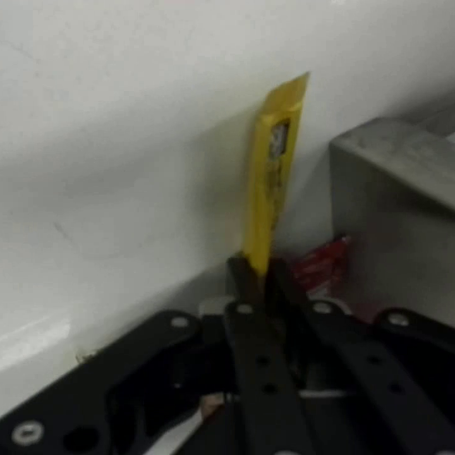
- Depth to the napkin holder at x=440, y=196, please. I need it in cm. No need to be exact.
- 13 centimeters
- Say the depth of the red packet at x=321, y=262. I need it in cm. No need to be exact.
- 19 centimeters
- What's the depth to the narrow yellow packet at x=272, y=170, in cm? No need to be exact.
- 15 centimeters
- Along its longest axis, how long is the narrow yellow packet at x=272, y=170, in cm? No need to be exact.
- 6 centimeters
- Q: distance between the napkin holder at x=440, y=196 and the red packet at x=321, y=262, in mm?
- 62 millimeters
